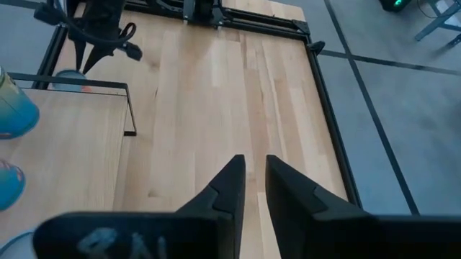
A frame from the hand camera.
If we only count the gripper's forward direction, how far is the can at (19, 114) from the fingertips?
19.4 cm in the pointing direction.
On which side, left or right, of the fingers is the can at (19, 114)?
Going by the photo, left.
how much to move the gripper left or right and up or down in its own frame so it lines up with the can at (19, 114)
Shift 28.8 cm to the left and 3.3 cm down.
